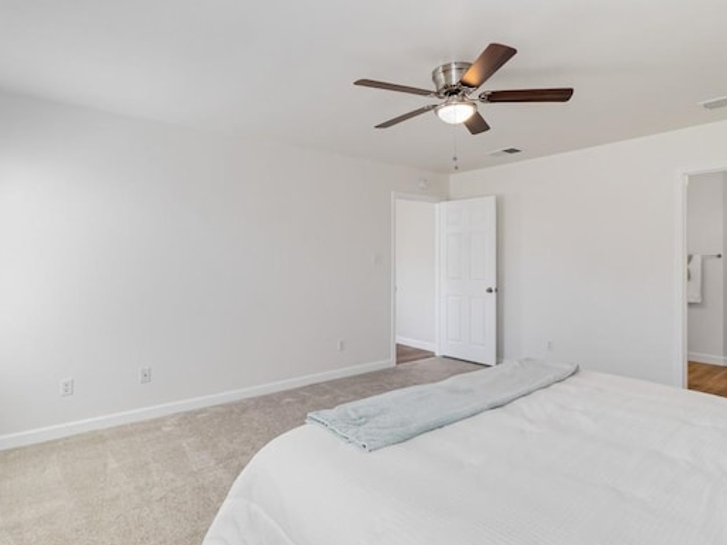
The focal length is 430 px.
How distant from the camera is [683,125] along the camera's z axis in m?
3.62

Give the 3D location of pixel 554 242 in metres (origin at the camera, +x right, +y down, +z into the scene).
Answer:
(2.08, -0.32, 4.66)

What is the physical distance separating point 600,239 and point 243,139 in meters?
3.61

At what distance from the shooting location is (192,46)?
232 cm

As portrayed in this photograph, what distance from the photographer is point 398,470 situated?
4.53 feet

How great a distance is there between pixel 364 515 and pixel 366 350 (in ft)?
12.3

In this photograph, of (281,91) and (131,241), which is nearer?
(281,91)

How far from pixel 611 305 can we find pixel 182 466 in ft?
13.1

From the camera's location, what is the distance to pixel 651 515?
43.8 inches

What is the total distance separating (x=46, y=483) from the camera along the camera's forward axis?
8.17 ft

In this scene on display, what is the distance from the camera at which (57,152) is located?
3.14 metres

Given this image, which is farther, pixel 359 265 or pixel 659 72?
pixel 359 265

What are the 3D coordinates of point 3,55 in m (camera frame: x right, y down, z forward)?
(-2.00, -1.20, 2.46)

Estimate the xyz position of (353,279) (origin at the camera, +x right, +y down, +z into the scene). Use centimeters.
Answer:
(-11, 8, 480)

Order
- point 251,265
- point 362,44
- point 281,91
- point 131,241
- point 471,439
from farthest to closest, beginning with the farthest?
point 251,265 > point 131,241 > point 281,91 > point 362,44 > point 471,439

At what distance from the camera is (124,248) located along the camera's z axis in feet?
11.2

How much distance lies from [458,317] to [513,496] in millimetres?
4270

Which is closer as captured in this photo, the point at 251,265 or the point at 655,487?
the point at 655,487

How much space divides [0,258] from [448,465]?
3.21 meters

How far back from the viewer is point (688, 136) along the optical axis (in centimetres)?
371

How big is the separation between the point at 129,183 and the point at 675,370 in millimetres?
4907

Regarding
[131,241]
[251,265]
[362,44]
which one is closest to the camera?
[362,44]

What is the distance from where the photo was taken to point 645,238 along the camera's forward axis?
3.99 meters
